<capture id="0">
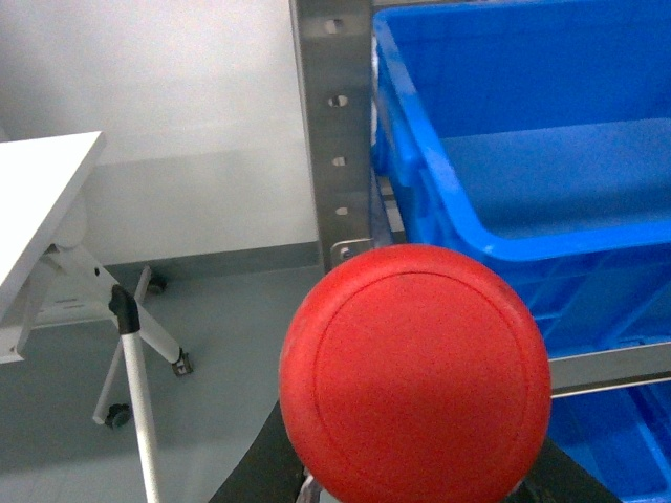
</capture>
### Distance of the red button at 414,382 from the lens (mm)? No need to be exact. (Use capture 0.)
About 61 mm.

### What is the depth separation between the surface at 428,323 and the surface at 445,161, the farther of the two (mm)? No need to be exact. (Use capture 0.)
About 204 mm.

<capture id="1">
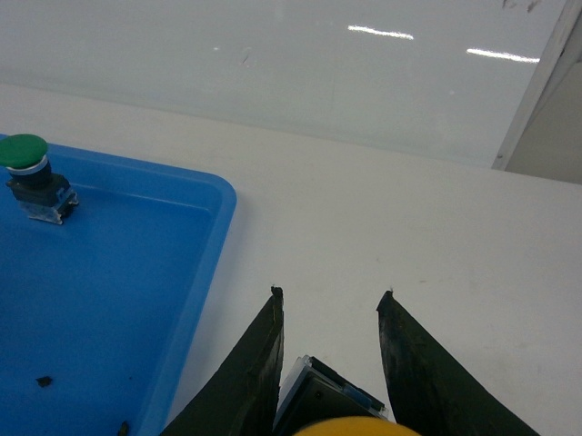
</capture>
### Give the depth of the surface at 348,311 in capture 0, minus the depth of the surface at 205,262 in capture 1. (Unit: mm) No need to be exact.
-232 mm.

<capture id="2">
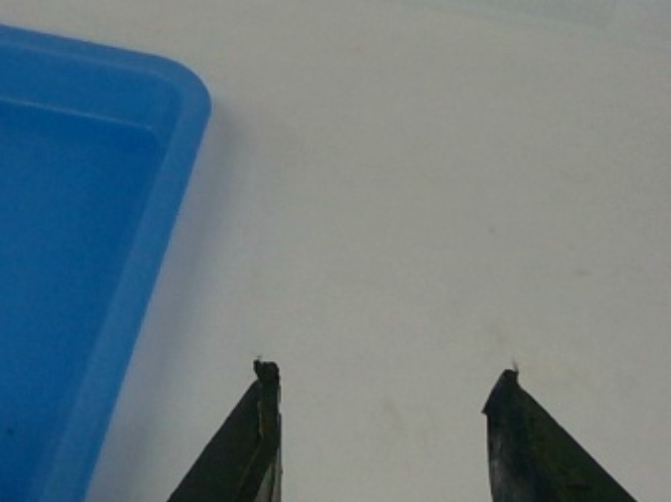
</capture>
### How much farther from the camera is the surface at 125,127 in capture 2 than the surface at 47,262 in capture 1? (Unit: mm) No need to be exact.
88 mm.

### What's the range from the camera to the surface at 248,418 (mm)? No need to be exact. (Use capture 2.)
About 89 mm.

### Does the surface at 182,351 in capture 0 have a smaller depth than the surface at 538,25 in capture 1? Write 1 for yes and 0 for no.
0

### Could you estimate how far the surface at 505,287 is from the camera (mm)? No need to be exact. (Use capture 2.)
About 376 mm.

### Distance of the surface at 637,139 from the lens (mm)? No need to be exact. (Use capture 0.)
About 535 mm.

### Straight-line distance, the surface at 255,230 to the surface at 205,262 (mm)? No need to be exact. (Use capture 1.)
About 81 mm.

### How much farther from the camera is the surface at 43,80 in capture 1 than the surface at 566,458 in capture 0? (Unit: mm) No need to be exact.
427 mm.

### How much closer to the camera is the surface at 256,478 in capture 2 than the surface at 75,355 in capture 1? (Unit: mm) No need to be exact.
184 mm.

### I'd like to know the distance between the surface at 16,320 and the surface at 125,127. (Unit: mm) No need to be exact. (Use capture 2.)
About 123 mm.

